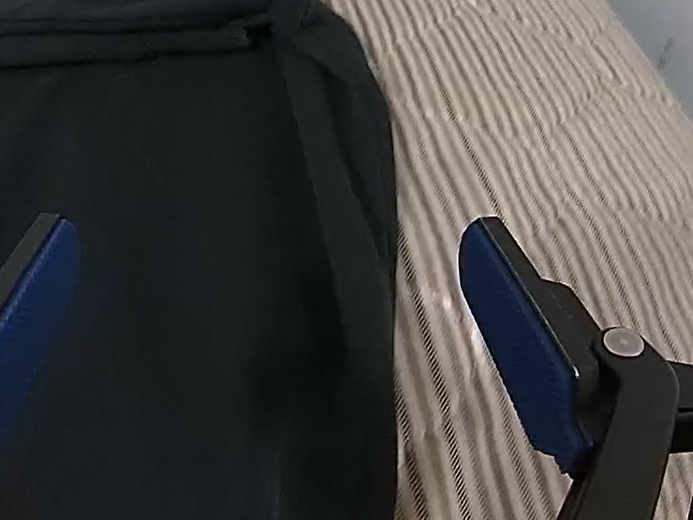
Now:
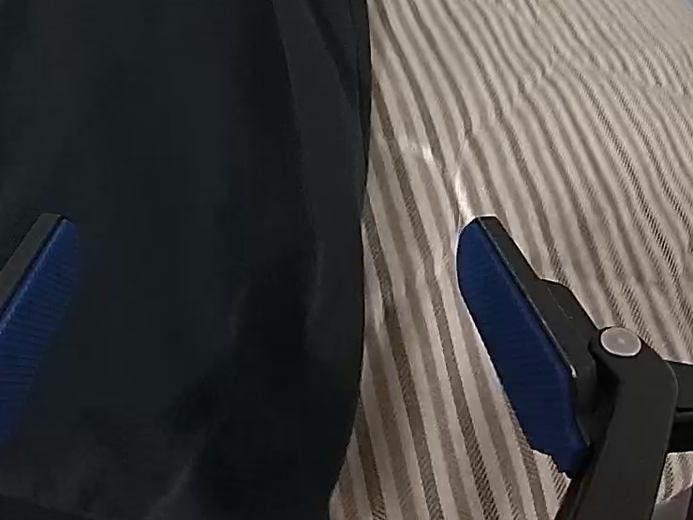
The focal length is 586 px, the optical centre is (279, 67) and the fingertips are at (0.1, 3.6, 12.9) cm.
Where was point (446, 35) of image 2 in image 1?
[466, 175]
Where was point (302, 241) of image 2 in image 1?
[336, 398]
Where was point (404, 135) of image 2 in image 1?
[426, 284]
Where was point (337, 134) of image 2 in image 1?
[367, 286]
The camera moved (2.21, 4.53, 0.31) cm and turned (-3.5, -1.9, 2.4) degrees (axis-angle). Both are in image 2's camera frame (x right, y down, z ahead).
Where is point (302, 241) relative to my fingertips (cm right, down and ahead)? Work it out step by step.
In image 1: (336, 398)
Lens distortion: too large to triangulate
Estimated depth: about 18.0 cm
Right of the camera: about 0.7 cm
Down from the camera: about 5.5 cm
From the fingertips = (right, down, depth) - fingertips = (0.7, 5.5, 18.0) - (0.1, 3.6, 12.9) = (0.6, 1.9, 5.1) cm
Would closing now pinch that exact spot? no
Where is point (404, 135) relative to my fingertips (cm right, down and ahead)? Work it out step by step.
In image 1: (426, 284)
Lens distortion: too large to triangulate
Estimated depth: about 22.0 cm
Right of the camera = (x - centre x) * depth / focal length = (404 - 279) * 22.0 / 586 = 4.7 cm
Down from the camera = (y - centre y) * depth / focal length = (135 - 67) * 22.0 / 586 = 2.6 cm
From the fingertips = (right, down, depth) - fingertips = (4.7, 2.6, 22.0) - (0.1, 3.6, 12.9) = (4.6, -1.0, 9.1) cm
Would closing now pinch that exact spot? no
